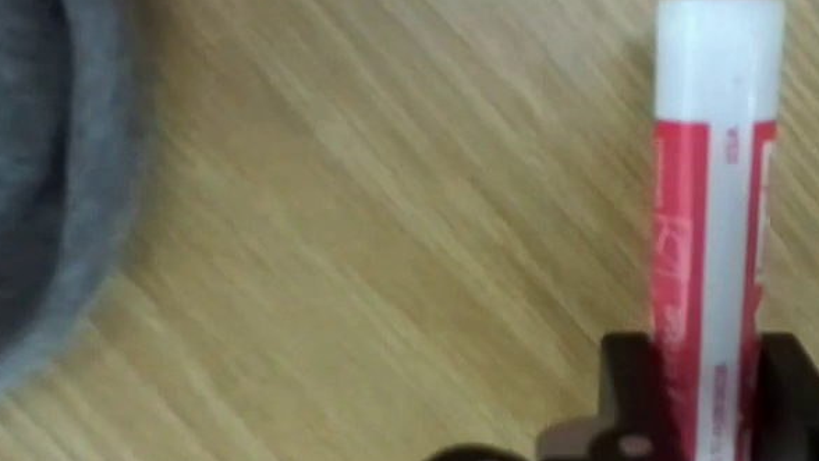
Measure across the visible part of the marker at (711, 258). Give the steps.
Actual size ≈ 1.6 cm
Edge pixels: (654, 254), (756, 262)
Size in the image = √((756 - 654)² + (262 - 254)²) = 102 px
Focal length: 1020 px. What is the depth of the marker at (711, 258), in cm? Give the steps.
Depth = focal length · actual size / size in the image = 1020 · 1.6 / 102 = 16.0 cm
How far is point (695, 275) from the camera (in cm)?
15.8
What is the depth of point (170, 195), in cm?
18.1
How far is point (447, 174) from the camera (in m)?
0.181
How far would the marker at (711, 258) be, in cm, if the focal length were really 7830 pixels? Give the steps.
Depth = focal length · actual size / size in the image = 7830 · 1.6 / 102 = 122.8 cm
